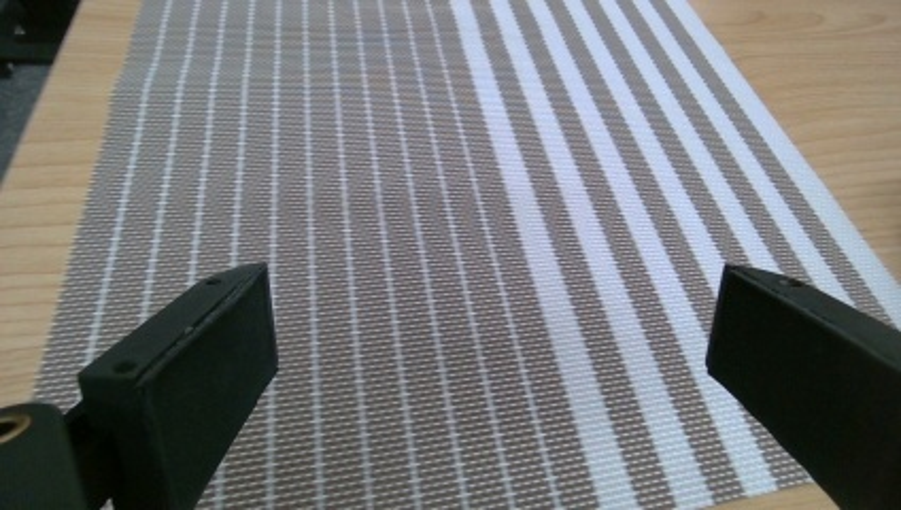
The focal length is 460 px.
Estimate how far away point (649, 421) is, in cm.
14.3
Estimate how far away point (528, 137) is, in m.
0.20
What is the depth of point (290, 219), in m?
0.17
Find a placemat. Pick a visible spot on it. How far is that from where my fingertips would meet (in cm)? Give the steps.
Where the fingertips would meet: at (490, 285), depth ~ 11.4 cm
Placemat: at (496, 171), depth ~ 18.9 cm
Ahead = object depth - fingertip depth = 18.9 - 11.4 = 7.5 cm
Right of the fingertips ~ 0.9 cm
Down from the fingertips ~ -4.2 cm
Total distance = sqrt(ahead**2 + right**2 + down**2) = sqrt(7.5**2 + 0.9**2 + (-4.2)**2) = 8.6 cm
